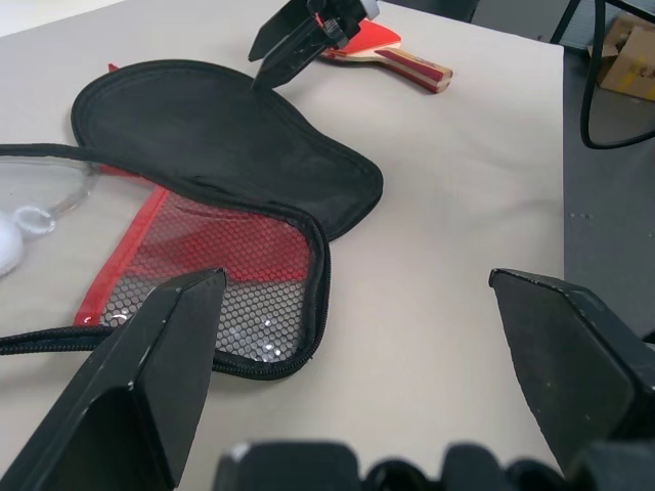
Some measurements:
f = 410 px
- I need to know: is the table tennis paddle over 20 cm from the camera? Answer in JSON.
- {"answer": true}
